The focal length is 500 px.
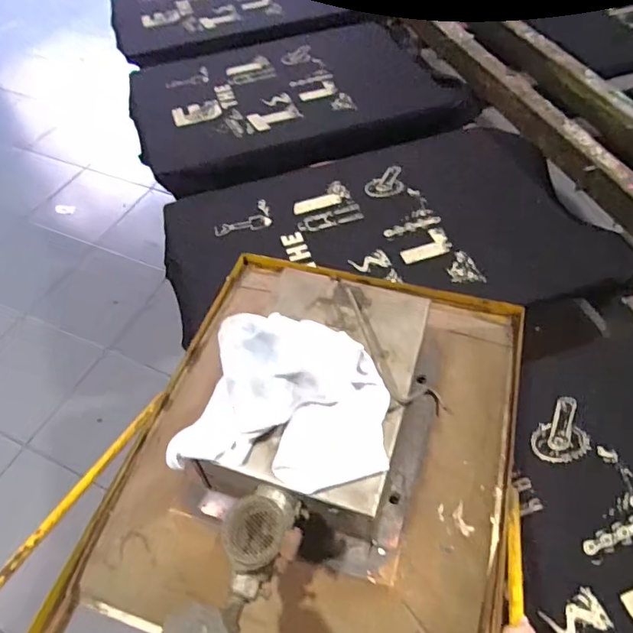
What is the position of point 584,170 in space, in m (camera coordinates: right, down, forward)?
(0.425, -0.232, 0.797)

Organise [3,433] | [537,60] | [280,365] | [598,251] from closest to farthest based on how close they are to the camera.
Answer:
[280,365]
[598,251]
[537,60]
[3,433]

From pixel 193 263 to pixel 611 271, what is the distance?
0.64 m

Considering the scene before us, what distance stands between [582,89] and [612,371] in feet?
1.74

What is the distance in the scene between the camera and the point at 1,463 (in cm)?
144.1

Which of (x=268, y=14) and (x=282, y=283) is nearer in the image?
(x=282, y=283)

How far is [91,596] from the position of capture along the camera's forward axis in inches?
17.29

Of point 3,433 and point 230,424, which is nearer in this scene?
point 230,424

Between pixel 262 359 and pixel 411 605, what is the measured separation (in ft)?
0.73

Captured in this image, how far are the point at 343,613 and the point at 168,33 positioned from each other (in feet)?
4.07

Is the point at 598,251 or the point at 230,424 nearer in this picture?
the point at 230,424

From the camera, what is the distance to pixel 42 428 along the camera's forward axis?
1496 millimetres

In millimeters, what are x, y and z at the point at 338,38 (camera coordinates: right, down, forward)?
(49, -619, 1119)

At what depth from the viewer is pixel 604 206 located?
2.573ft

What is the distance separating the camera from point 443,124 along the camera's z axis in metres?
0.96

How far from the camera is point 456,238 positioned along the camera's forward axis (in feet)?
2.82

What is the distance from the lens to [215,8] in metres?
1.24

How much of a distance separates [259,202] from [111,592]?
0.58 meters

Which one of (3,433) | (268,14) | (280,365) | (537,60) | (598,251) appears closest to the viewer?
(280,365)

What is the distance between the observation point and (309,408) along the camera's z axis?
392 mm

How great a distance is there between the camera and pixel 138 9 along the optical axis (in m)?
1.23

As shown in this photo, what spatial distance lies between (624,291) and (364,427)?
0.58 metres

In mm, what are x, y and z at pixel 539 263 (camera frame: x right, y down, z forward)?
(368, -88, 829)
